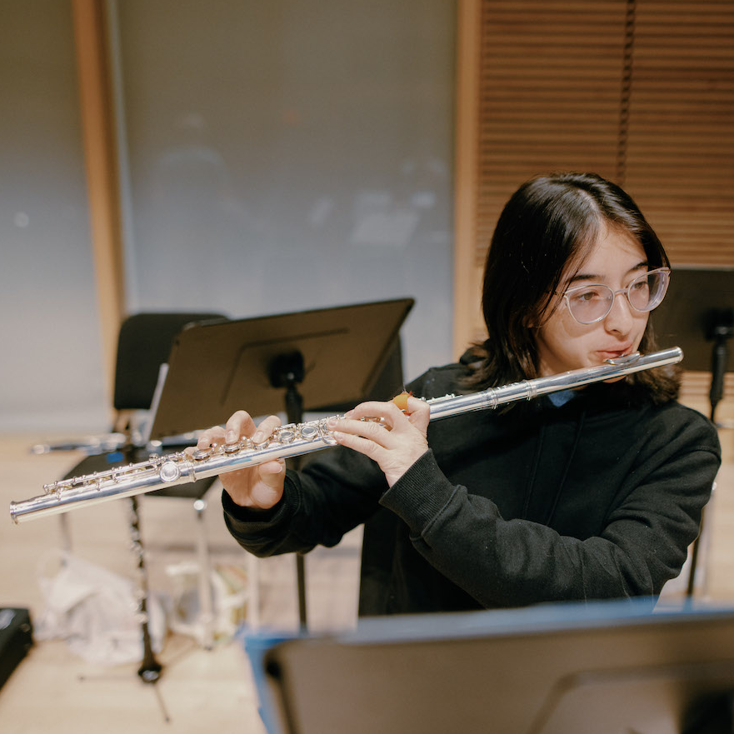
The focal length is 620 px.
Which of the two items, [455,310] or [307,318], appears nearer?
[307,318]

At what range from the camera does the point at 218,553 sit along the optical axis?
262cm

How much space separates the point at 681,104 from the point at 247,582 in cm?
304

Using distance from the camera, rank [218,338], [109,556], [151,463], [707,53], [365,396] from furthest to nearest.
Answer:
[707,53] > [109,556] > [365,396] > [218,338] > [151,463]

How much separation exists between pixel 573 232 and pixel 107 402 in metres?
3.49

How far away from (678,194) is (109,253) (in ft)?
9.93

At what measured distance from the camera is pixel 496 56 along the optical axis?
306 centimetres

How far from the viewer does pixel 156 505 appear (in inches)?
120

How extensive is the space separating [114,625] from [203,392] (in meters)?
1.07

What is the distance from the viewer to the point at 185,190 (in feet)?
11.5

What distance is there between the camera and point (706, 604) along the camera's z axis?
545 mm

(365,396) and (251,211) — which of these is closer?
(365,396)

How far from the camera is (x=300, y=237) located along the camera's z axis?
353 cm

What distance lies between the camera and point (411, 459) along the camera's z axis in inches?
33.8

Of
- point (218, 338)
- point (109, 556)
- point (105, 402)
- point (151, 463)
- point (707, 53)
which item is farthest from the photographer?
point (105, 402)

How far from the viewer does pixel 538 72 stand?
3066 millimetres

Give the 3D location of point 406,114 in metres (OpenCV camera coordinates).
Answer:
(0.21, -1.35, 3.33)

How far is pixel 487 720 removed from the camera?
23.1 inches

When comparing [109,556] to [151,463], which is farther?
[109,556]

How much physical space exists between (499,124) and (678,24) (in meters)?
0.97

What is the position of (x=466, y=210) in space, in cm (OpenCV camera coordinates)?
(51, -81, 320)

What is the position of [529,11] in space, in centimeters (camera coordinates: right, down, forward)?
(79, -173, 301)

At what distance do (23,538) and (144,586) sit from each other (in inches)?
45.3
